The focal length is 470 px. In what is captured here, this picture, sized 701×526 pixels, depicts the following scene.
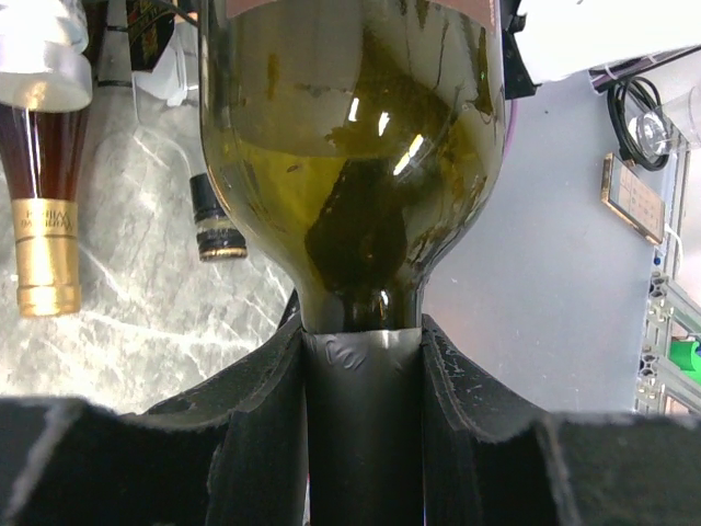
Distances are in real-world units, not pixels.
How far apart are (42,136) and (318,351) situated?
0.24 m

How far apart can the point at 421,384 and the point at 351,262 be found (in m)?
0.03

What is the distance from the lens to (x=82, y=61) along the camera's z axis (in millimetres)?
175

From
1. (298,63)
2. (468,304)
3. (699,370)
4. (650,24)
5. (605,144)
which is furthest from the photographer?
(699,370)

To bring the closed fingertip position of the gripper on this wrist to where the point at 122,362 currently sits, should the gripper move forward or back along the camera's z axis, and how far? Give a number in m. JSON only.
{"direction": "forward", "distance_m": 0.166}

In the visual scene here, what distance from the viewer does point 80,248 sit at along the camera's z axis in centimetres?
31.2

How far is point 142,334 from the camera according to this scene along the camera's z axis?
0.32 m

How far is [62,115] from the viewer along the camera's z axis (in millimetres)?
269

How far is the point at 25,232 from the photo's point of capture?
0.26 meters

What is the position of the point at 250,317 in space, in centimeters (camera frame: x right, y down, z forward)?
(-7.4, 4.1, 36.0)

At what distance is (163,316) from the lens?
0.33 metres

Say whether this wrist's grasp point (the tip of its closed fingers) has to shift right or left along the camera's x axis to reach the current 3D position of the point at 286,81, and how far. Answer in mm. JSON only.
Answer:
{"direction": "left", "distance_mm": 18}

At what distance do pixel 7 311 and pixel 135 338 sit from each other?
0.228 ft

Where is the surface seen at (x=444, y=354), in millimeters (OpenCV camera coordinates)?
(21, 20, 103)

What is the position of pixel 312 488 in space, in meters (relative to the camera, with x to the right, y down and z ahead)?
(-0.009, 0.052, 0.110)

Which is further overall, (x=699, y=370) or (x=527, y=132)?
(x=699, y=370)

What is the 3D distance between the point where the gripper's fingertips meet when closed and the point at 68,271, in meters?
0.20

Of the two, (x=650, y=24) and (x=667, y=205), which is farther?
(x=667, y=205)

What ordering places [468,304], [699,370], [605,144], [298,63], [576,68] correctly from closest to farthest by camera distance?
[298,63] < [576,68] < [468,304] < [605,144] < [699,370]

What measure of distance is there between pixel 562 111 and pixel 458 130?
0.58 meters

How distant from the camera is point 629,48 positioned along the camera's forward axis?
0.29 metres

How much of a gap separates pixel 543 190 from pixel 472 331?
0.692 feet

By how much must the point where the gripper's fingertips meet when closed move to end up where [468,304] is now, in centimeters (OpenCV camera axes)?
(11.3, 2.3, 32.1)

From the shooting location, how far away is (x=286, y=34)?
0.292 feet

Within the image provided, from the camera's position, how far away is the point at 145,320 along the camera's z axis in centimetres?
32.5

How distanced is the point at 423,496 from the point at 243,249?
213 mm

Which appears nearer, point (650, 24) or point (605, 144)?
point (650, 24)
